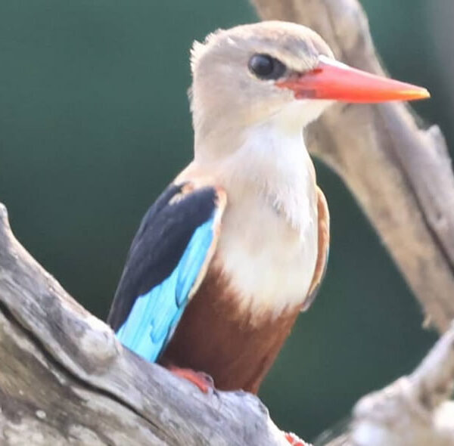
Tell me which of the surface at (141, 296) and the surface at (55, 328) sits nearer to the lens. Answer: I'd say the surface at (55, 328).
At what distance from the camera does the bird appear? Answer: Close to 46.7cm.
In this picture, how far from the camera is the surface at (153, 243)? Answer: About 47.5cm.
So how far away from us is the surface at (265, 293) in this picture? Answer: Approximately 46.5cm.
What's the spatial distance between the bird at (240, 209) and the surface at (153, 243)? Answer: Roughly 2.8cm.
The surface at (141, 296) is how far from the surface at (55, 328)? Answer: Roughly 7.6cm.
